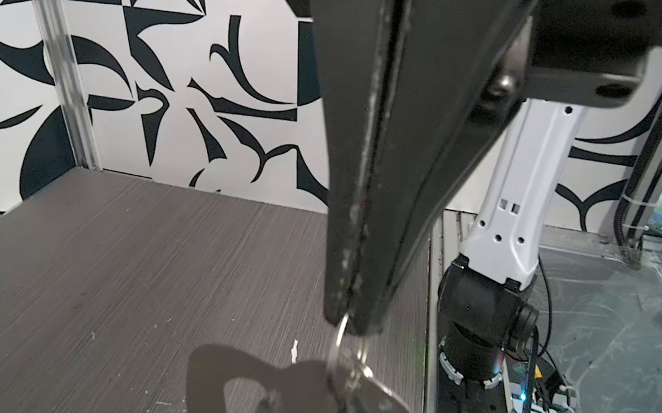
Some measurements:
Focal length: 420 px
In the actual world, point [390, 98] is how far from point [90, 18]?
85.1 cm.
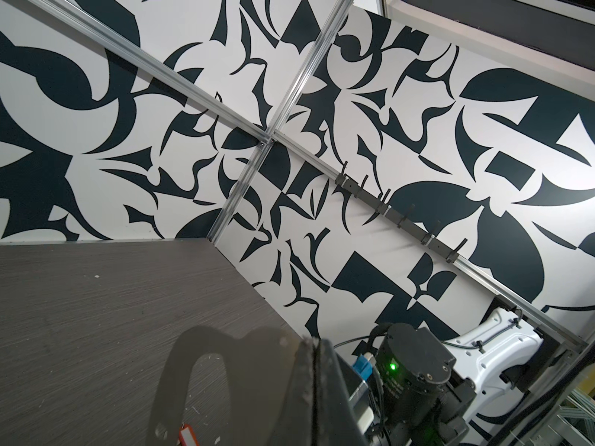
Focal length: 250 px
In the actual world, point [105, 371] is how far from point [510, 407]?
87.9 cm.
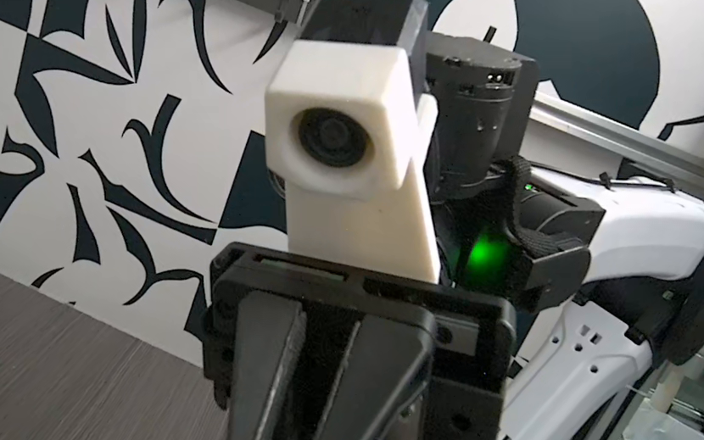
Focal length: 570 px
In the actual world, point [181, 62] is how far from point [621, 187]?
52.8 cm.
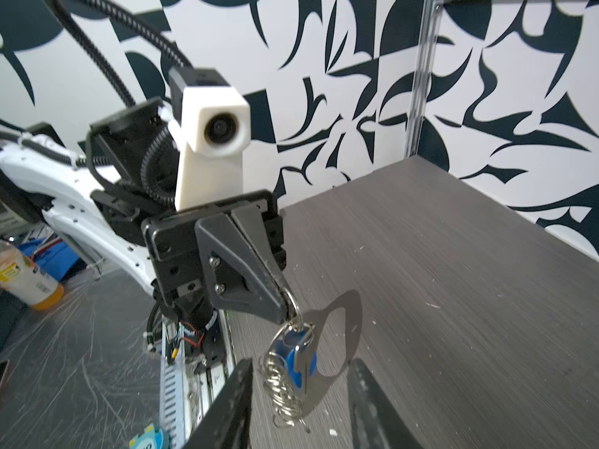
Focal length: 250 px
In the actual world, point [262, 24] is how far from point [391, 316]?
63.3 cm.
